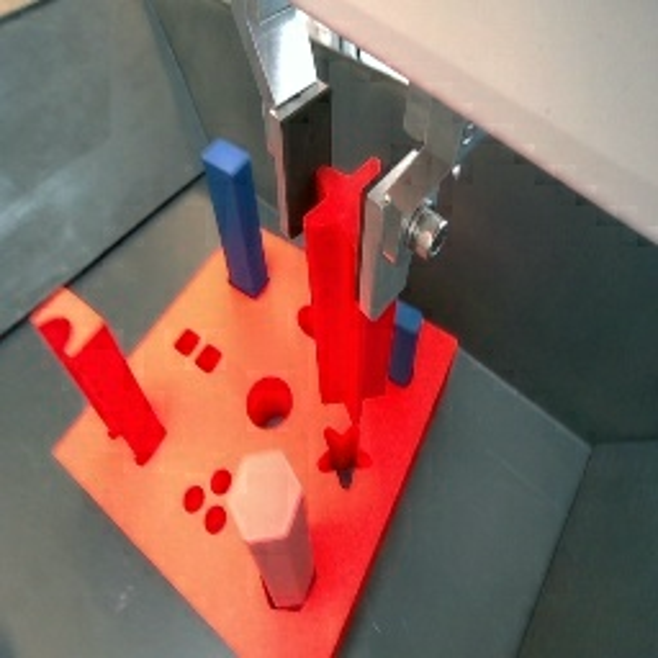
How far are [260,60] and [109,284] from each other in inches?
15.43

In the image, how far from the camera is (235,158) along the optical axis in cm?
29.4

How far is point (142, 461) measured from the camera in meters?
0.290

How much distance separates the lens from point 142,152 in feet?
1.616

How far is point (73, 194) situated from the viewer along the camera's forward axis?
453mm

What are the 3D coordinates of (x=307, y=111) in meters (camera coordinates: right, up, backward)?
(-0.005, 0.055, -0.136)

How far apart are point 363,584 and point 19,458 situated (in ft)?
1.025

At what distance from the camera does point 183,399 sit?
31.7 centimetres

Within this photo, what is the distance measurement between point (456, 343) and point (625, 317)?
0.116 metres

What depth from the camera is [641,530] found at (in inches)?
10.44

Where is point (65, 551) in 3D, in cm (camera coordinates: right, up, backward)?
(-20.3, -13.3, -31.5)

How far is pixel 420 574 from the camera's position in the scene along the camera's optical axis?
0.297 meters

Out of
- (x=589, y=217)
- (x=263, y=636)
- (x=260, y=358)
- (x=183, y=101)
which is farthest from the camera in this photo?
(x=183, y=101)

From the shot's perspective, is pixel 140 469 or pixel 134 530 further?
pixel 140 469

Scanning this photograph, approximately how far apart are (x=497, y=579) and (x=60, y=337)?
321 millimetres

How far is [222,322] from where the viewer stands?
351mm

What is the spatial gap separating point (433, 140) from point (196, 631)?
0.295m

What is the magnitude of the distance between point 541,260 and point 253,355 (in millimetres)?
233

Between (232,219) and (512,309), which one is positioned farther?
(512,309)

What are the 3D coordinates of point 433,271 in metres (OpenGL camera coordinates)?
(0.104, 0.041, -0.376)

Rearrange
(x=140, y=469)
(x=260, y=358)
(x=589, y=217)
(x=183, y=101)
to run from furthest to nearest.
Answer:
(x=183, y=101) > (x=260, y=358) > (x=140, y=469) > (x=589, y=217)

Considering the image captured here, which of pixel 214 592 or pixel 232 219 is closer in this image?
pixel 214 592

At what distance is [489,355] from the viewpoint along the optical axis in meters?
0.370
